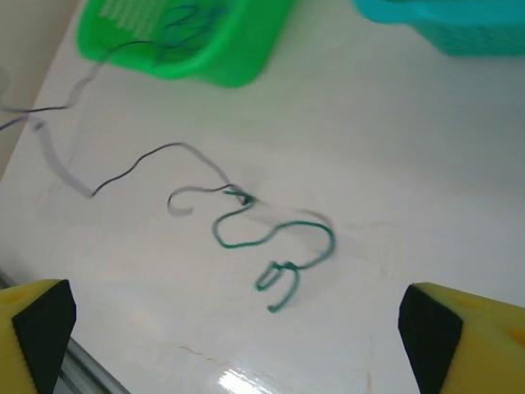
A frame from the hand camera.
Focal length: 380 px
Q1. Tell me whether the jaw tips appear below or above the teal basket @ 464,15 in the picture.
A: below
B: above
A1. A

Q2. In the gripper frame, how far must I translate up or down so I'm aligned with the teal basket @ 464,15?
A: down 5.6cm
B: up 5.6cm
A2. B

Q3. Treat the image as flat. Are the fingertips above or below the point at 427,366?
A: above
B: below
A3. A

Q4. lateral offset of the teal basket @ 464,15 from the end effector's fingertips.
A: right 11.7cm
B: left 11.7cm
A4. A

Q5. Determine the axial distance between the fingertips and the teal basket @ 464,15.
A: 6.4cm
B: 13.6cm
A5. B

